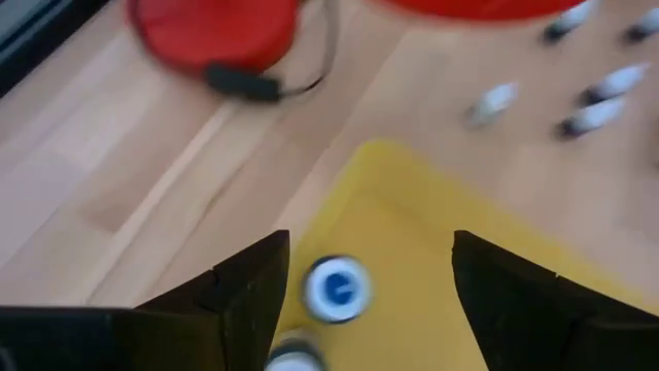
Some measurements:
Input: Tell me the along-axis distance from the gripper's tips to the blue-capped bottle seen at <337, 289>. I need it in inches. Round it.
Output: 1
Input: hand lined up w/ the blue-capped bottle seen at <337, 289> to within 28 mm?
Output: No.
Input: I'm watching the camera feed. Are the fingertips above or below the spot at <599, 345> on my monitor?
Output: Above.
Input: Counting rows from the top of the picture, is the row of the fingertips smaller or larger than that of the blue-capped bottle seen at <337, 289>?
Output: Smaller.
